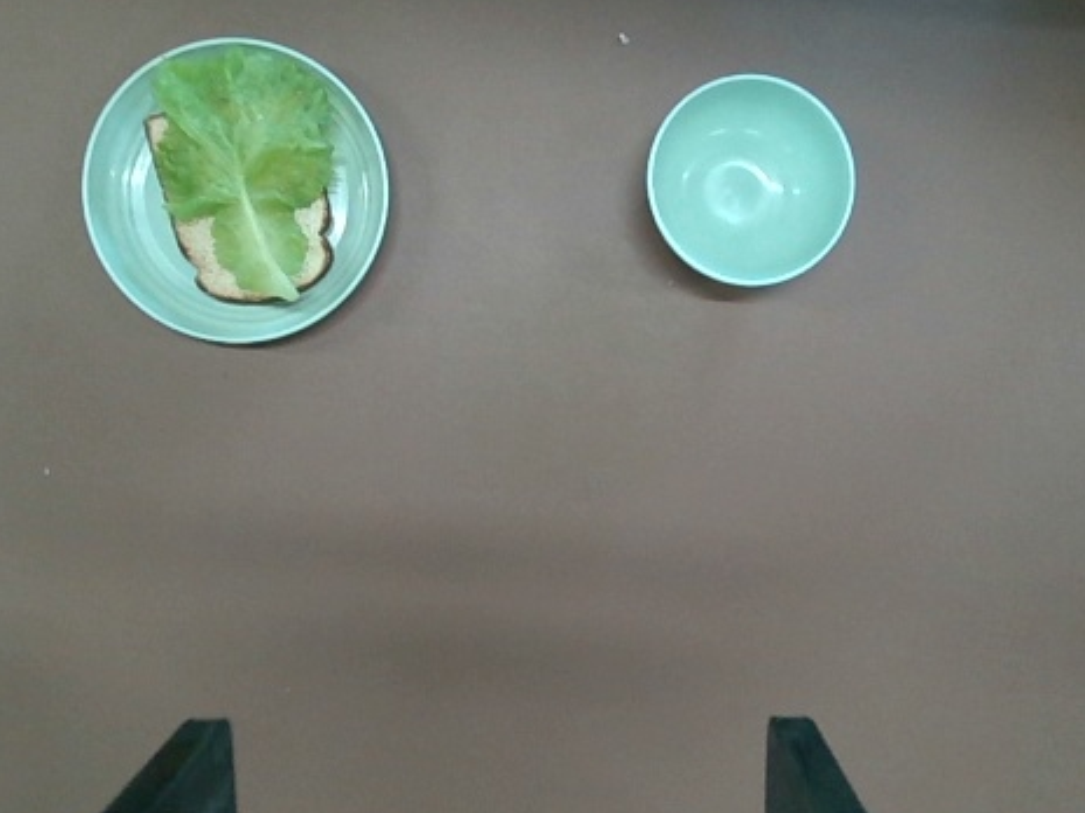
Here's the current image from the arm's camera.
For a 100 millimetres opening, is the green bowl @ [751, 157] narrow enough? No.
